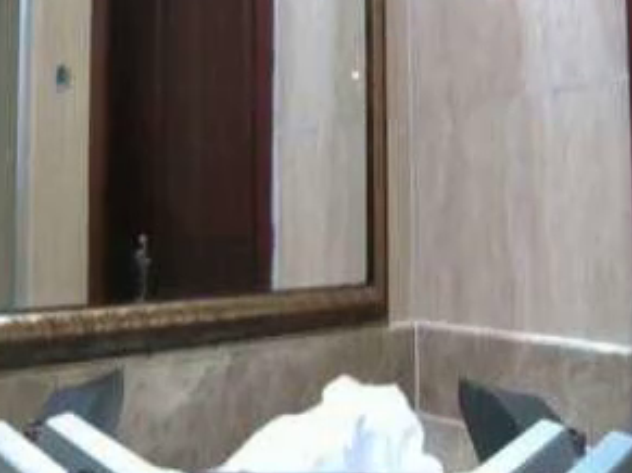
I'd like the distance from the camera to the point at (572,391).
1.021 m
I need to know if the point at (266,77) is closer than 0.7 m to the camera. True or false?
False
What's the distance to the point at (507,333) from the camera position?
1.108 m
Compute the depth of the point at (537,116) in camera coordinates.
1.092 m
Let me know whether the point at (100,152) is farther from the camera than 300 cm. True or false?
False
